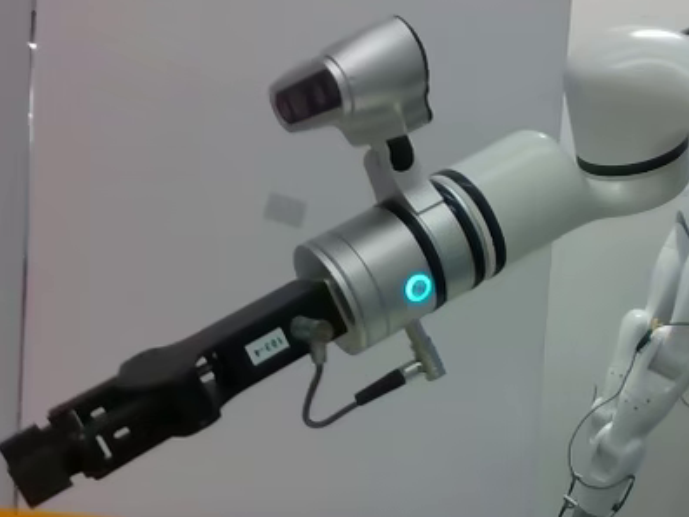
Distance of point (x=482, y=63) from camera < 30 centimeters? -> No.
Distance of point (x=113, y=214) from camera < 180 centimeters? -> Yes.
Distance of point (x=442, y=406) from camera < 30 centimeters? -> No.
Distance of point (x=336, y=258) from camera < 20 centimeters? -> No.
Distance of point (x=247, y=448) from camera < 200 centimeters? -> Yes.
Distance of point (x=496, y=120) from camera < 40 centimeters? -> No.
